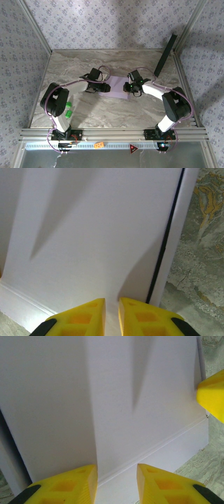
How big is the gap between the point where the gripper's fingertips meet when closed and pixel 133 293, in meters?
0.025

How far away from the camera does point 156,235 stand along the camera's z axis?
0.343 ft

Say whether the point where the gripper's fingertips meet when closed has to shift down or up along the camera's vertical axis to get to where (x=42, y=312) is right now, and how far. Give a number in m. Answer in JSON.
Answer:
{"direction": "down", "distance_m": 0.028}

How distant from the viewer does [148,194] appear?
104 millimetres

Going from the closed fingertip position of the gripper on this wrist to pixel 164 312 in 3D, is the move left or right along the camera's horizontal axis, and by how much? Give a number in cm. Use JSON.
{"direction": "right", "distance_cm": 2.6}

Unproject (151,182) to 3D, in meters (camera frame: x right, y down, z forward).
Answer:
(0.029, -0.053, 0.103)

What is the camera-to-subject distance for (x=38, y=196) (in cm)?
13.6

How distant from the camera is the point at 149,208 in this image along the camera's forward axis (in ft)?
0.342

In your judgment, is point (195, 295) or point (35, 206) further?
point (35, 206)

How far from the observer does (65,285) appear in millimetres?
132

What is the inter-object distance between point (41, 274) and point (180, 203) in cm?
14.4

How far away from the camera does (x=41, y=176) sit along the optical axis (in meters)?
0.132

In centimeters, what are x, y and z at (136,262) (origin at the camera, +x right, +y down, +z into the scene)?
(2.0, 0.9, 10.9)

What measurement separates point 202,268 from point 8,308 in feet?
0.692

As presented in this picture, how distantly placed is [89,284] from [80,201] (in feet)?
0.243

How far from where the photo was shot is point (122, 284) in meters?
0.114

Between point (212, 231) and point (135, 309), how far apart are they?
8.3cm

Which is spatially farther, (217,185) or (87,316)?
(217,185)

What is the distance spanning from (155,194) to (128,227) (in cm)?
3.2

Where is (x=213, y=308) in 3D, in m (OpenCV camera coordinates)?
(0.079, 0.044, 0.105)

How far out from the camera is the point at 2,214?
157mm

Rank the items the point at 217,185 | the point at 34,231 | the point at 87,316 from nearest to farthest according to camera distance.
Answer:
1. the point at 87,316
2. the point at 217,185
3. the point at 34,231

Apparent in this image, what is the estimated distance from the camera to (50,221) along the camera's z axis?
0.133 m

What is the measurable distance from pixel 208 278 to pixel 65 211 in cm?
13.3

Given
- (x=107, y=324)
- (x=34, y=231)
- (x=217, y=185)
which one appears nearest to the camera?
(x=217, y=185)

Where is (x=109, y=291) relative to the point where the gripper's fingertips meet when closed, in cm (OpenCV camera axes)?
(-0.4, -0.1, 2.4)
